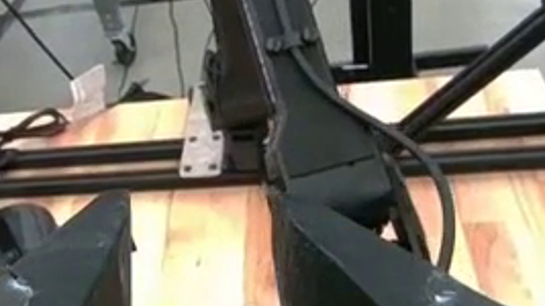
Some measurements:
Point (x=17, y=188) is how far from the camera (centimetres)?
82.7 centimetres
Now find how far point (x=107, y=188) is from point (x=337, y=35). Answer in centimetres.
168.8 centimetres
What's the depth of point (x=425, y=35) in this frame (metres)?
2.468 metres
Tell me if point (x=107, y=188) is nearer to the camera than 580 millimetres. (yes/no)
No
